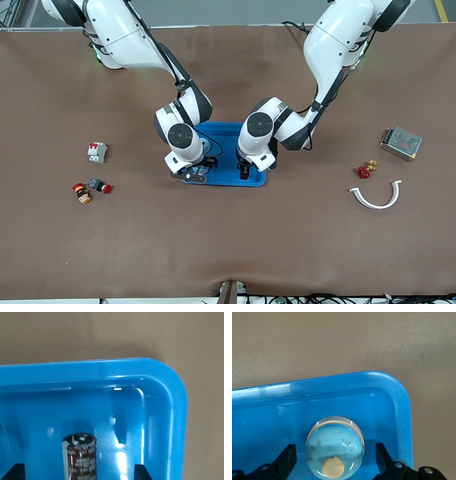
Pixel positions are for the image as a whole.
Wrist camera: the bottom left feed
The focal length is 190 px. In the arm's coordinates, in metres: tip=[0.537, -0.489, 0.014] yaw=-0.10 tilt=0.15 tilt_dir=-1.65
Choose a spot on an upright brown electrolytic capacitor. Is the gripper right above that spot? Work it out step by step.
Upright brown electrolytic capacitor: pixel (80, 464)
Spot straight below the gripper: (79, 474)
Offset right in the picture ≈ 0.001 m
Offset up in the picture ≈ 0.016 m
Picture right, in the arm's axes = (cos(yaw), sin(yaw)) = (cos(-0.10), sin(-0.10)) = (0.995, -0.100)
Picture up, in the arm's axes = (-sin(yaw), cos(yaw)) = (0.100, 0.995)
Move = offset right × picture right + offset up × picture up = 0.001 × (0.995, -0.100) + 0.016 × (0.100, 0.995) = (0.003, 0.016) m
Target = tip + move = (0.537, -0.489) + (0.003, 0.016) = (0.540, -0.473) m
Distance to move = √(0.003² + 0.016²) = 0.016 m
Lined up (within 0.02 m)? 0.016 < 0.02, so yes
